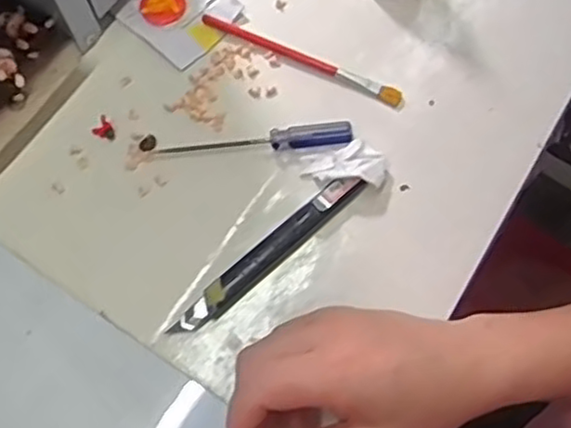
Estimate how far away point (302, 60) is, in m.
0.46
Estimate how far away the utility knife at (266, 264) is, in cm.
40.6
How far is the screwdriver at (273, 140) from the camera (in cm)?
43.6
